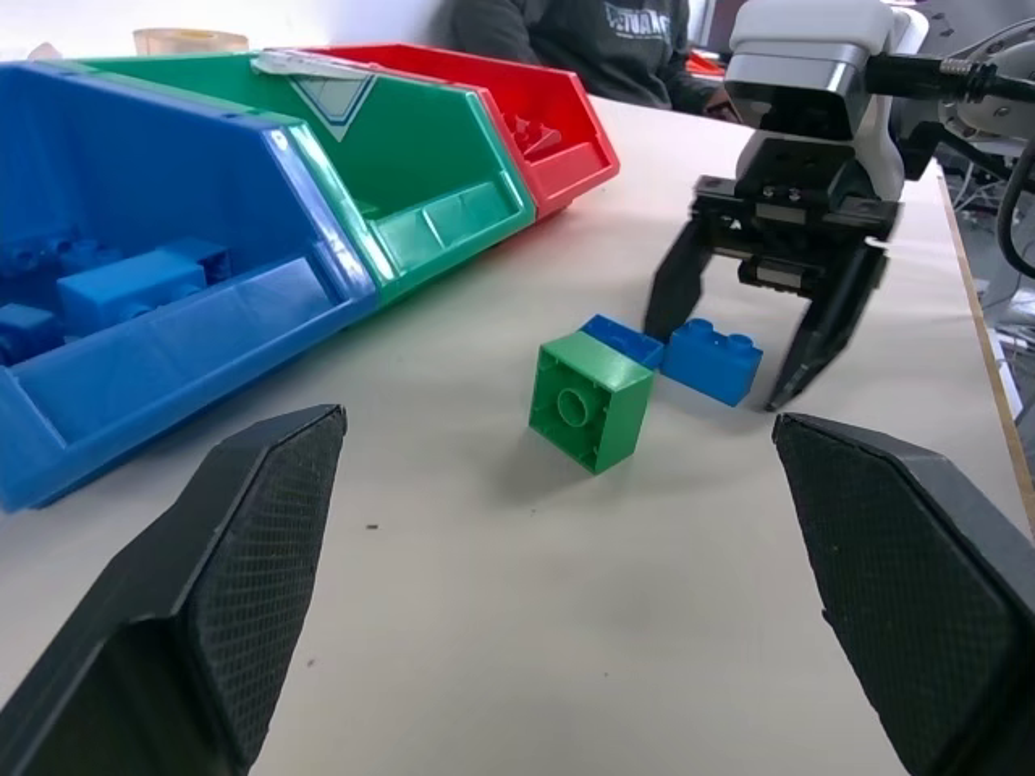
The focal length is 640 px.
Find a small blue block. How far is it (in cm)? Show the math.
Position in the image: (717, 364)
Opposite edges: (671, 341), (752, 377)
Span in pixels = √((752 − 671)² + (377 − 341)²) = 89 px
Real span ≈ 3.0 cm
Depth = focal length × real span / span in pixels = 640 × 3.0 / 89 = 21.6 cm
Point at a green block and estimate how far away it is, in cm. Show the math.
Position in the image: (591, 396)
Opposite edges: (537, 373), (638, 431)
Span in pixels = √((638 − 537)² + (431 − 373)²) = 116 px
Real span ≈ 3.5 cm
Depth = focal length × real span / span in pixels = 640 × 3.5 / 116 = 19.3 cm
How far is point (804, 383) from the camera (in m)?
0.23
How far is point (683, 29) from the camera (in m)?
1.25
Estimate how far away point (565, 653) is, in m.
0.14
